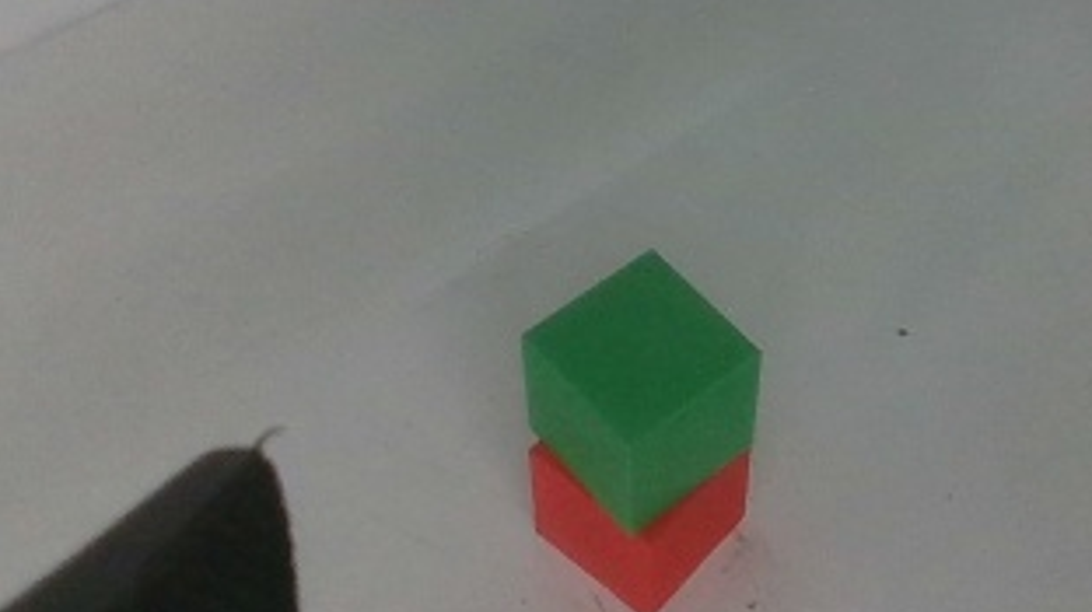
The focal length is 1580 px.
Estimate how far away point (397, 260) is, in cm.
60.0
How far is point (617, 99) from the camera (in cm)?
65.3
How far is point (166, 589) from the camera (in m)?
0.094
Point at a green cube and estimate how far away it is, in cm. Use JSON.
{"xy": [635, 358], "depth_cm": 45.2}
